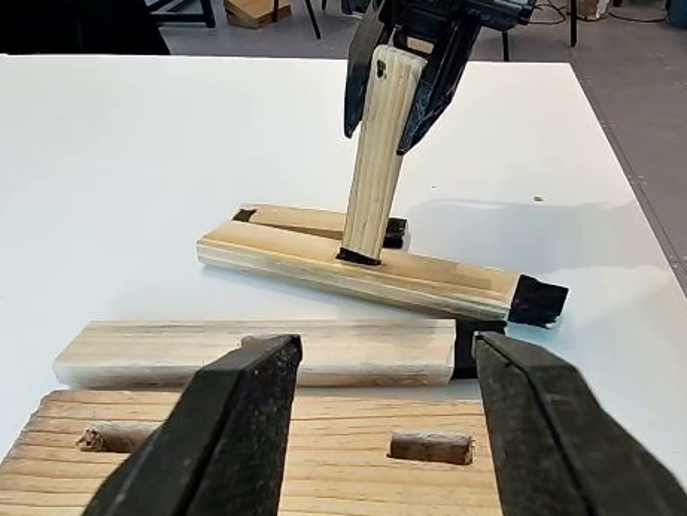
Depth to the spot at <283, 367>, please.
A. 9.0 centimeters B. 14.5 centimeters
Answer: A. 9.0 centimeters
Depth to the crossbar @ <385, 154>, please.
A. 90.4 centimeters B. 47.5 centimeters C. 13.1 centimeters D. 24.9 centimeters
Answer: D. 24.9 centimeters
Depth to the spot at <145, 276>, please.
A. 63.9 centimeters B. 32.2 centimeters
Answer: B. 32.2 centimeters
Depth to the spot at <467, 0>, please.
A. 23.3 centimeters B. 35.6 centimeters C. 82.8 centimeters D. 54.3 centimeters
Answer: A. 23.3 centimeters
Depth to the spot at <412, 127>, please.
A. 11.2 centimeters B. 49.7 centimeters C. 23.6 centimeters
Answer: C. 23.6 centimeters
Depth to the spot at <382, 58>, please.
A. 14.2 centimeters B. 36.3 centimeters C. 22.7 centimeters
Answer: C. 22.7 centimeters
